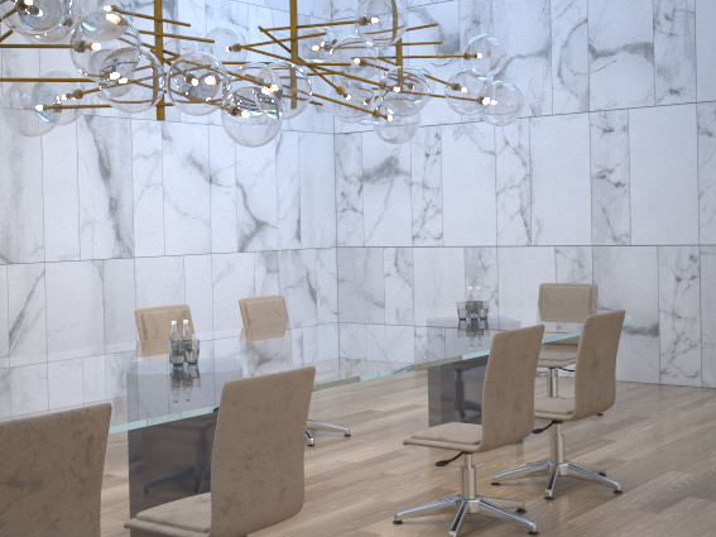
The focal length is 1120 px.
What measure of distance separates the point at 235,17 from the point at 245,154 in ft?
4.49

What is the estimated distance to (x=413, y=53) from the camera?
38.3 feet

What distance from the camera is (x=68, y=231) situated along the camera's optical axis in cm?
936

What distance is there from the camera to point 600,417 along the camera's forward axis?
864 cm

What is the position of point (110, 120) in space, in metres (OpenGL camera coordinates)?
(-2.18, 1.30, -9.72)

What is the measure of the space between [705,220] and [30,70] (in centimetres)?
592

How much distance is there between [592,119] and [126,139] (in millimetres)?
4306

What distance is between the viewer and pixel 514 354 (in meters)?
5.44

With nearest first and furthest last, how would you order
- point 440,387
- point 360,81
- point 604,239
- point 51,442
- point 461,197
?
point 51,442 → point 360,81 → point 440,387 → point 604,239 → point 461,197

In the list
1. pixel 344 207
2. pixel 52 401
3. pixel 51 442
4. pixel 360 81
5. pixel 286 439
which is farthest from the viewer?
pixel 344 207

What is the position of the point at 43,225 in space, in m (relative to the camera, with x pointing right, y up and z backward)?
(-2.61, 0.36, -9.15)

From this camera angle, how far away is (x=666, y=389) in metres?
9.97

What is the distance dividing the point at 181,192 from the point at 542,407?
509cm

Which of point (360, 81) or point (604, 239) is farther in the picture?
point (604, 239)

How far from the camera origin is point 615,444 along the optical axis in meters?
7.63

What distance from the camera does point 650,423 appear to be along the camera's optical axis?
27.4 ft

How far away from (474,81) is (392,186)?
5.38 metres

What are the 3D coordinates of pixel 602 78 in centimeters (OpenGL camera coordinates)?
(226, 176, -1047)

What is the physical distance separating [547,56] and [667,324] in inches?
109

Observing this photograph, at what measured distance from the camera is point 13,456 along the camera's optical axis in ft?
10.2

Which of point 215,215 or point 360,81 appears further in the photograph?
point 215,215

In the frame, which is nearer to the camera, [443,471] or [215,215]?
[443,471]

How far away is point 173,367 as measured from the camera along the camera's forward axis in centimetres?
546
